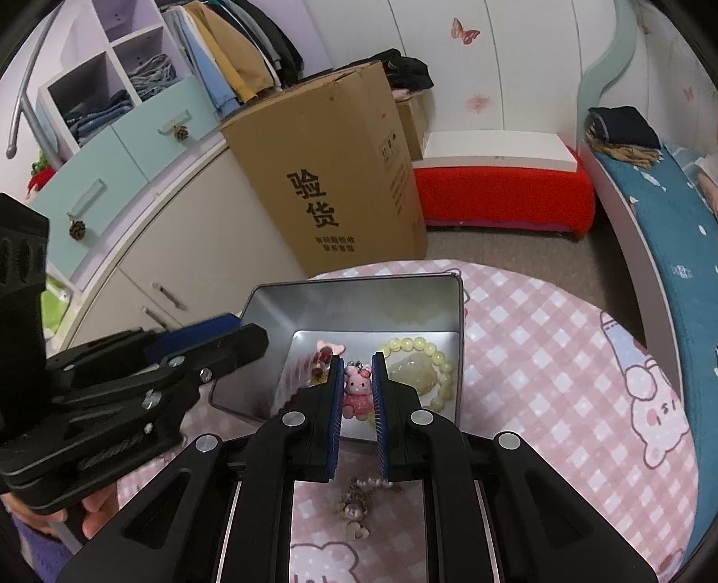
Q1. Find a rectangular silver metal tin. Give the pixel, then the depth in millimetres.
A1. (360, 310), 197 mm

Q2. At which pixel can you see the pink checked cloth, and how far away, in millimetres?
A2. (542, 360), 163 mm

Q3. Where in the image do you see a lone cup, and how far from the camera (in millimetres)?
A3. no lone cup in this image

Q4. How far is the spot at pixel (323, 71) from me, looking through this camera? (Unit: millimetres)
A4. 1008 mm

